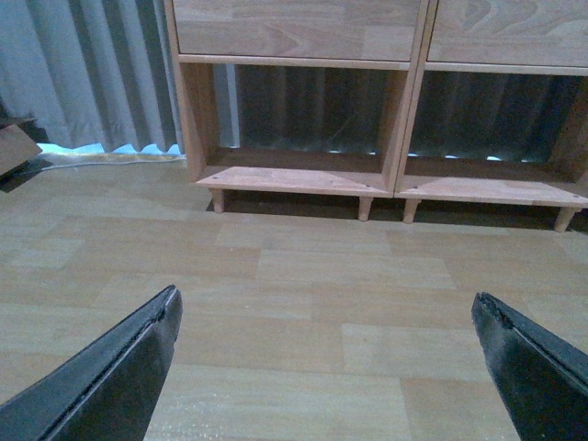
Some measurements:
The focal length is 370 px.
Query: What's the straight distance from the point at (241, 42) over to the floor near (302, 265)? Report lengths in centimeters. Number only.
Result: 57.9
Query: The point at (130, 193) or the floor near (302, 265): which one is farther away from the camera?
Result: point at (130, 193)
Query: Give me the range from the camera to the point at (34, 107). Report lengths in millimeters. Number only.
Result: 1455
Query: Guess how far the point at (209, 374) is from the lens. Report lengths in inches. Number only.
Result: 26.3
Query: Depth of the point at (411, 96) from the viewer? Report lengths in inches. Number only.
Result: 37.3
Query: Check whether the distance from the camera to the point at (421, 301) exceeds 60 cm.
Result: yes
